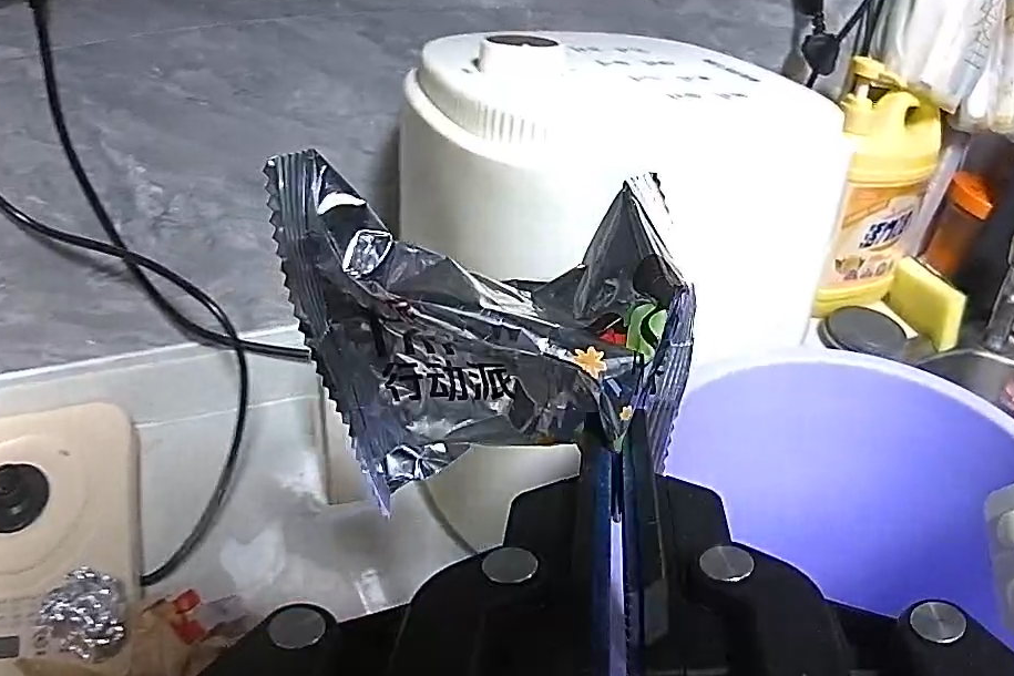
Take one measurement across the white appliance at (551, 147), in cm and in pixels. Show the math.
Physical span ~ 21.1 cm
Opposite edges: (404, 91), (824, 252)
Apparent span = sqrt((824 - 404)**2 + (252 - 91)**2) = 450 px
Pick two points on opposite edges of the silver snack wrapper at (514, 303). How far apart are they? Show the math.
Physical span ~ 7.2 cm
Opposite edges: (304, 335), (682, 279)
Apparent span = sqrt((682 - 304)**2 + (335 - 279)**2) = 382 px
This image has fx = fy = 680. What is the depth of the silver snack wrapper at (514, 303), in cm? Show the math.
Distance from the camera = focal length * physical span / apparent span = 680 * 7.2 / 382 = 12.8 cm
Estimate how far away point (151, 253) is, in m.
0.365
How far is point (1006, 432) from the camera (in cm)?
24.9
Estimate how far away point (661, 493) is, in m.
0.096
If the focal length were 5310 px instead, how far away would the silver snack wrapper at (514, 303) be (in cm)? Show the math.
Distance from the camera = focal length * physical span / apparent span = 5310 * 7.2 / 382 = 100.1 cm
